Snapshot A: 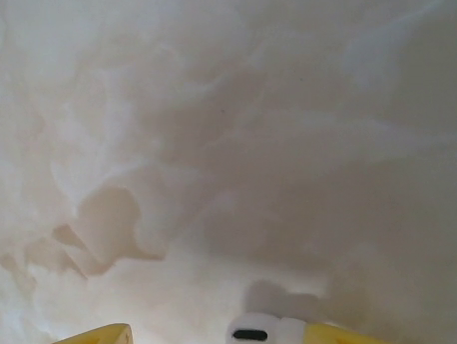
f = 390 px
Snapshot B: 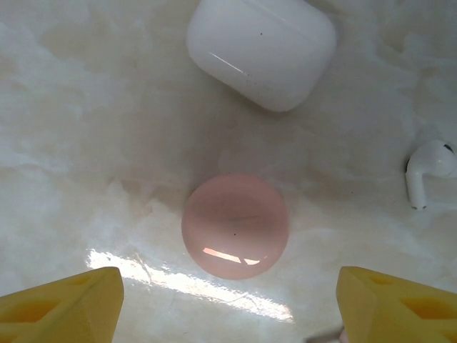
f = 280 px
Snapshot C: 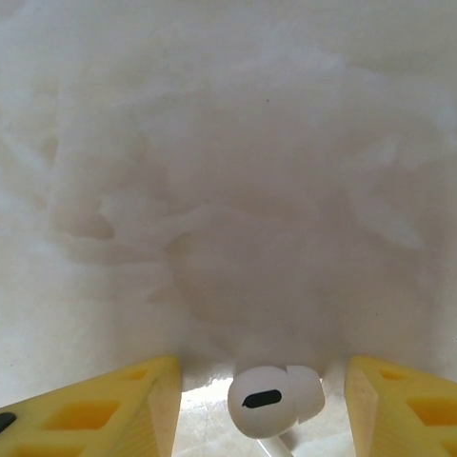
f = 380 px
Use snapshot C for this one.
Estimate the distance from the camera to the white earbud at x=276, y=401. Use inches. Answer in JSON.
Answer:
{"result_in": 3.2}
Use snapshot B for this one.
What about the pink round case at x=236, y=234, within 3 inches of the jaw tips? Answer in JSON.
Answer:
{"result": true}
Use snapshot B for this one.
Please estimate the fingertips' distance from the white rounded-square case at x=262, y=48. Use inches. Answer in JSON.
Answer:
{"result_in": 3.5}
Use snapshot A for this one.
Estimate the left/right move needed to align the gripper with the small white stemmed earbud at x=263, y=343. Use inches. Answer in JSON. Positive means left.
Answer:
{"left_in": -0.5}
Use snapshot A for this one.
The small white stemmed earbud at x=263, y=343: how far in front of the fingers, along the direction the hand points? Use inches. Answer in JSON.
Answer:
{"result_in": 0.4}
